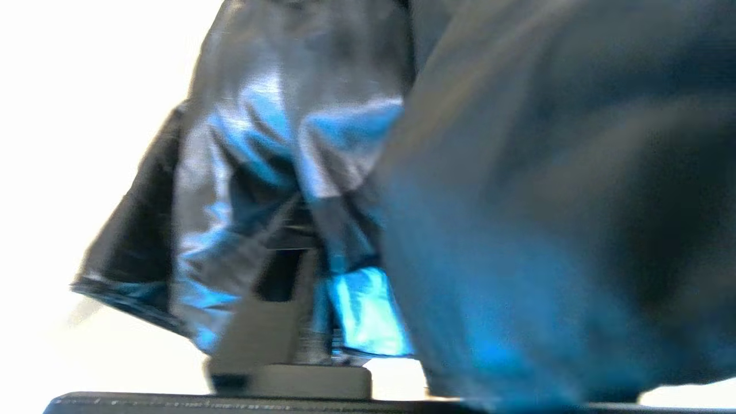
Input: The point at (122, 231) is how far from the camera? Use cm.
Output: 12.9 centimeters
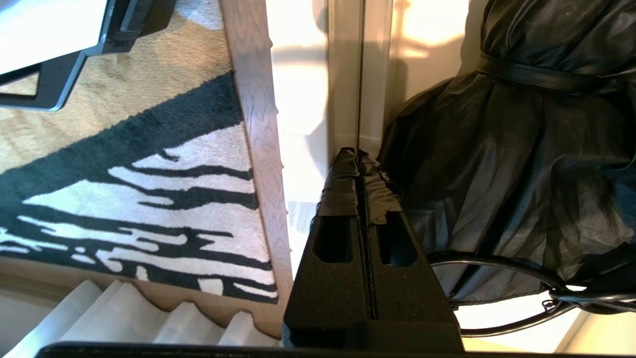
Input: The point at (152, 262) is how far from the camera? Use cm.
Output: 83.7 centimeters
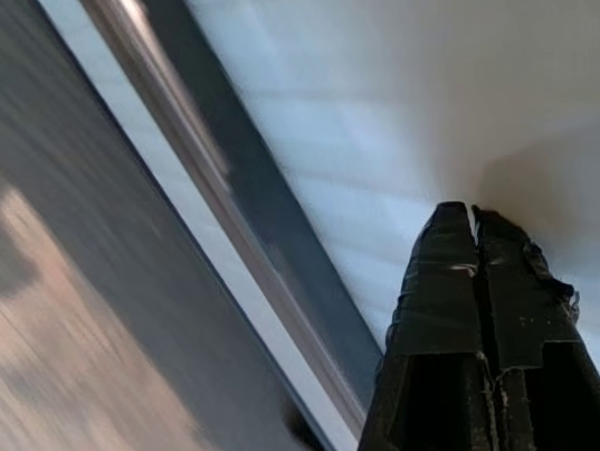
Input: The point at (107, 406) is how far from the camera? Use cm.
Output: 49.1 centimeters
